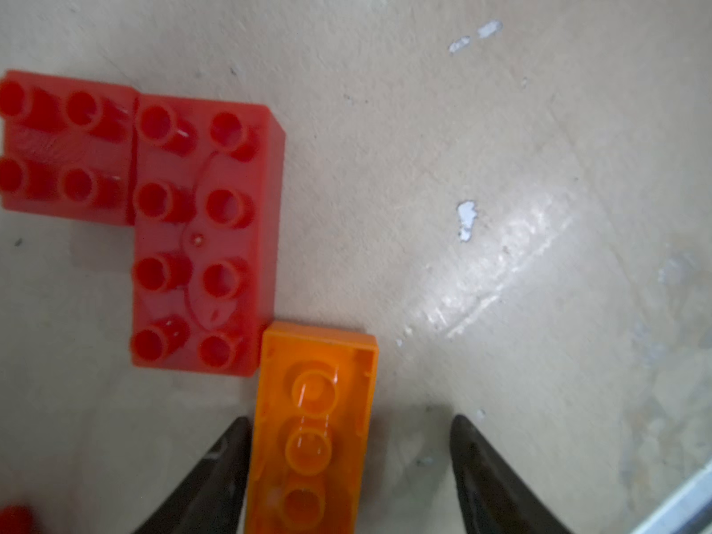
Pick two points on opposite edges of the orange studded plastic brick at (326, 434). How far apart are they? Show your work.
Real span ≈ 3.0 cm
Opposite edges: (255, 427), (366, 438)
Span in the image = sqrt((366 - 255)^2 + (438 - 427)^2) = 112 px
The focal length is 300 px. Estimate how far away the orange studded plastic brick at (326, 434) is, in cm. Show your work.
Depth = focal length * real span / span in the image = 300 * 3.0 / 112 = 8.0 cm
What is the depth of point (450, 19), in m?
0.087
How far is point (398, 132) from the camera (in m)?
0.090
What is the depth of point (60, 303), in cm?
9.5
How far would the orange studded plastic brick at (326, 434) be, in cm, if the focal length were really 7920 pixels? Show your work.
Depth = focal length * real span / span in the image = 7920 * 3.0 / 112 = 212.1 cm
